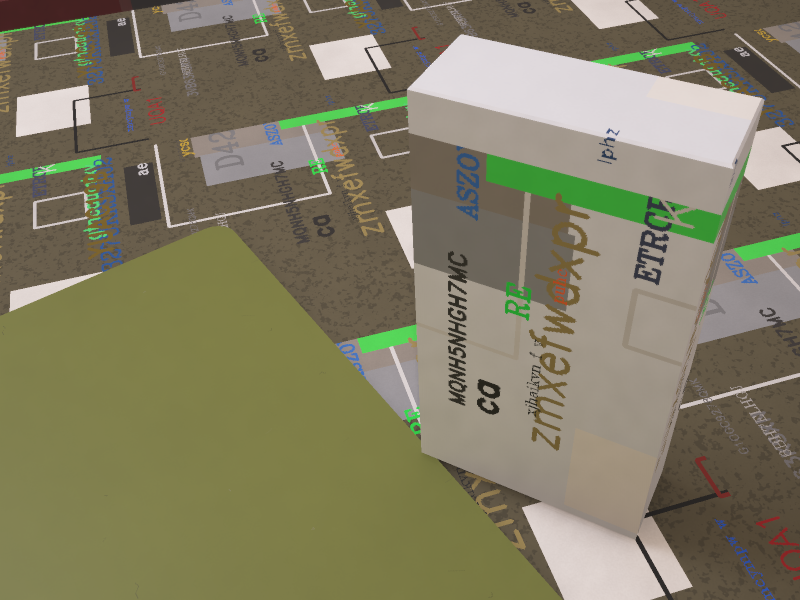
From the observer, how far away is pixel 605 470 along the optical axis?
32.7 cm

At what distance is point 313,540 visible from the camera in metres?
0.352

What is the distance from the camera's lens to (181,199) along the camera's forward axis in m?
0.520

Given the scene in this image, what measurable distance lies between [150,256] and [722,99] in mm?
325

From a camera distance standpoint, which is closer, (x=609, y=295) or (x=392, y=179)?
(x=609, y=295)

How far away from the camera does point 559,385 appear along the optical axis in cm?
31.0

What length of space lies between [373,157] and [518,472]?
252 millimetres

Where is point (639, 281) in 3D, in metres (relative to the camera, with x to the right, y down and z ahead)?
(0.070, -0.005, 0.263)

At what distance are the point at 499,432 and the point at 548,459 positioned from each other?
0.021 m

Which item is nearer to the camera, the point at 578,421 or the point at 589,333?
the point at 589,333

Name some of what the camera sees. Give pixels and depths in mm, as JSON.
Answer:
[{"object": "box", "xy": [565, 265], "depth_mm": 273}]

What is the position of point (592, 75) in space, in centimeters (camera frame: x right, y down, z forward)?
(5.6, -6.5, 25.9)

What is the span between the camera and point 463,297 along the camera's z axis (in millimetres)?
305

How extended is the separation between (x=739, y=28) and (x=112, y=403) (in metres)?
0.502

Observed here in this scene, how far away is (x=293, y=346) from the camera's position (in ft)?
1.406

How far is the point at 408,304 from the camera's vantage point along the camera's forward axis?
0.449 metres

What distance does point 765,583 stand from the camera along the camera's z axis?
1.094ft

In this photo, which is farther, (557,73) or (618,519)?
(618,519)
